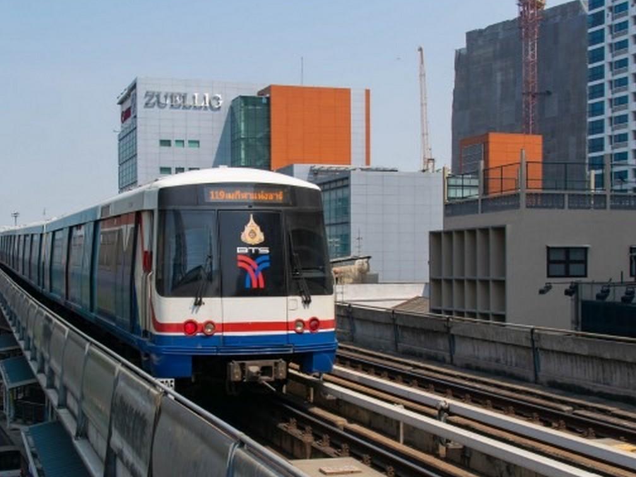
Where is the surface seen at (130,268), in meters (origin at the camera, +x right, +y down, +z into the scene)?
(-2.81, 0.45, 13.83)

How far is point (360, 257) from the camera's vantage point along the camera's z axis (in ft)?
216

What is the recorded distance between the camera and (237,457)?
5929mm

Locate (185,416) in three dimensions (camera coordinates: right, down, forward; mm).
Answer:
(-1054, 1423, 7325)

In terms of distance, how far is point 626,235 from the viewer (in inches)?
1215

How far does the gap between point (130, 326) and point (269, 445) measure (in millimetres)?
2784

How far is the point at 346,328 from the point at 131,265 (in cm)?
1439

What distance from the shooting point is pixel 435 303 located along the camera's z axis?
34977mm

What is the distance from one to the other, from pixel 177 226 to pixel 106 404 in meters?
2.74

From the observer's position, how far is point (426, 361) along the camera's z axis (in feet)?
71.6

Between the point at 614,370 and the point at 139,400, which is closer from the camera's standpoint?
the point at 139,400

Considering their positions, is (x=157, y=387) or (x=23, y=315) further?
(x=23, y=315)

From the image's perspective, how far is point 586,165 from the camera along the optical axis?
32634 mm

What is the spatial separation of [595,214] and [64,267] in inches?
674

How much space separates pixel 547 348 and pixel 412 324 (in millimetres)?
6069

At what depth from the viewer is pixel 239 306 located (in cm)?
1227

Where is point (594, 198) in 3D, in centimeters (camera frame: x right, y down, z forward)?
(896, -128, 3106)

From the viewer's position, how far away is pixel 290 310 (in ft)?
41.2

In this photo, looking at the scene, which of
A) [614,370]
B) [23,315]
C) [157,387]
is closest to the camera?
[157,387]

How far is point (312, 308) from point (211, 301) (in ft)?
4.77

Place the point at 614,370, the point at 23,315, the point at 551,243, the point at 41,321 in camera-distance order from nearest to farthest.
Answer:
the point at 614,370 < the point at 41,321 < the point at 23,315 < the point at 551,243

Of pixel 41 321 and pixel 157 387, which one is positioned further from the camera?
pixel 41 321

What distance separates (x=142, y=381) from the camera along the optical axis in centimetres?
906
